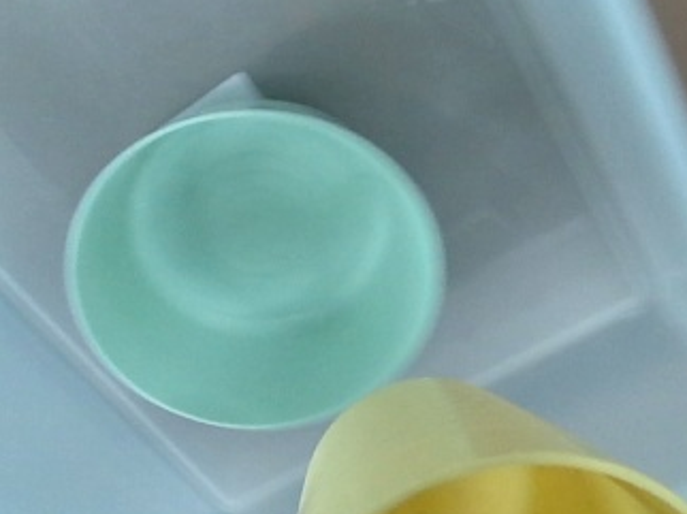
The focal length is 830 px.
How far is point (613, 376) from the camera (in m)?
0.32
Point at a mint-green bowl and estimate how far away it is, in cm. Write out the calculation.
Location: (257, 252)
Endpoints: (100, 359), (406, 176)
Span in the image = sqrt((406 - 100)**2 + (359 - 176)**2) = 357 px
Actual span ~ 12.3 cm
Depth = focal length * actual span / span in the image = 830 * 12.3 / 357 = 28.6 cm
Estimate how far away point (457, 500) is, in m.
0.21
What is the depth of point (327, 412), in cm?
30.8
